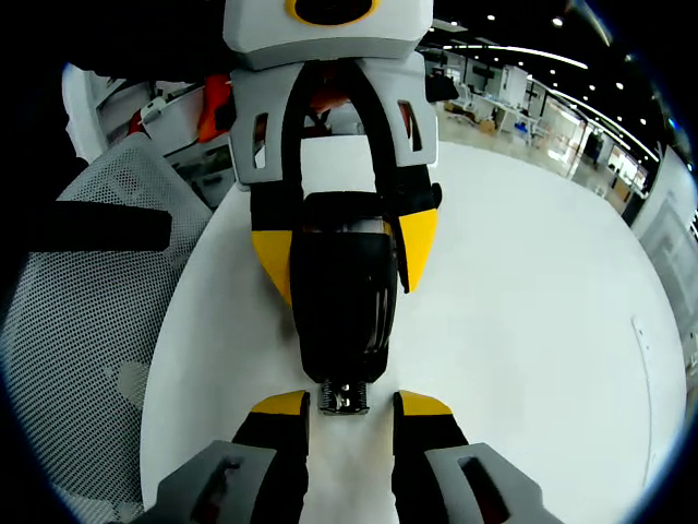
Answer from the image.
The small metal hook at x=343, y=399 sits 11 centimeters from the camera.
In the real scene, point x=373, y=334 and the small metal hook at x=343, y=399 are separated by 5 centimeters, point to point.
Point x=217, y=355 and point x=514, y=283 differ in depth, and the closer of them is point x=217, y=355.
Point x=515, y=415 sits 11 centimeters from the camera.
